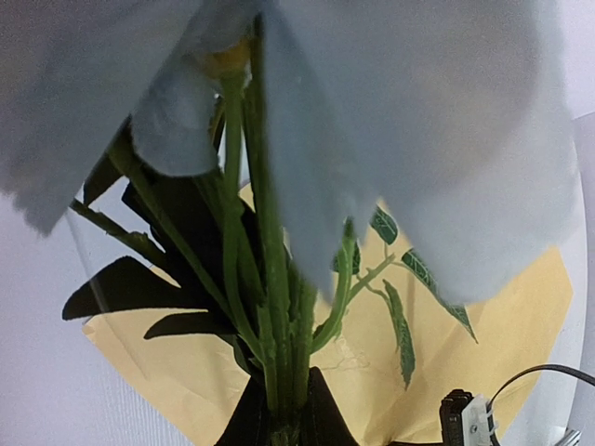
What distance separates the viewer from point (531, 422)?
1.201 feet

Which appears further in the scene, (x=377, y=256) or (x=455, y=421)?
(x=377, y=256)

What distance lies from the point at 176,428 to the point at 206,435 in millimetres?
28

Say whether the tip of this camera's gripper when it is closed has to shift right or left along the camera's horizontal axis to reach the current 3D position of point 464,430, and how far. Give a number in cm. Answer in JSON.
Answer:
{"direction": "right", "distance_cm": 14.6}

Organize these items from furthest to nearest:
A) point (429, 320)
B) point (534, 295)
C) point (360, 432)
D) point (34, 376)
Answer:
point (534, 295) → point (429, 320) → point (360, 432) → point (34, 376)

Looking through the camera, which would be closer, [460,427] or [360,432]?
[460,427]

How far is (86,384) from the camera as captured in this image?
0.210 m

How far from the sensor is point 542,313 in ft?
1.279

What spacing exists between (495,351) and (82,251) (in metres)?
0.498

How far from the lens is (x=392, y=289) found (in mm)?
308

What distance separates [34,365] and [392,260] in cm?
36.3

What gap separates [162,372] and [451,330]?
1.051 feet

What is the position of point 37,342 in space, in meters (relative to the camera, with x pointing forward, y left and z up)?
(0.201, 0.221, -0.110)

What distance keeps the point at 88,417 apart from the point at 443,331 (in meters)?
0.385

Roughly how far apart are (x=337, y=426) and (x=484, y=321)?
389mm

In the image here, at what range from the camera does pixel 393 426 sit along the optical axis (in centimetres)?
28.9

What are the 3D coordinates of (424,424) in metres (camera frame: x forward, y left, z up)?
(0.299, -0.161, -0.247)

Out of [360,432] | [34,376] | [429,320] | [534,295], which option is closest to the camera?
[34,376]

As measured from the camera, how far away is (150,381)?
0.228 meters

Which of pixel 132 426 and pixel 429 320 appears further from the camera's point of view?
pixel 429 320

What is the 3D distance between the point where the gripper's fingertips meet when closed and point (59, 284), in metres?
0.231

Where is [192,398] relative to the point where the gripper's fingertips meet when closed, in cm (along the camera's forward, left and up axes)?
(14.3, 8.4, -10.6)

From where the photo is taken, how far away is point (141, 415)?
0.220 metres

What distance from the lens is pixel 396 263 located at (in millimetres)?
315

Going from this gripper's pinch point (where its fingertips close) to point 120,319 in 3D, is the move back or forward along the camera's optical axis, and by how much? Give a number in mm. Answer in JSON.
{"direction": "forward", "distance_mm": 135}

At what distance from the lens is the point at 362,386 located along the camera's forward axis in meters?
0.286

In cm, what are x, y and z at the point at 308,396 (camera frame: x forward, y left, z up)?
(7.3, -0.5, -4.6)
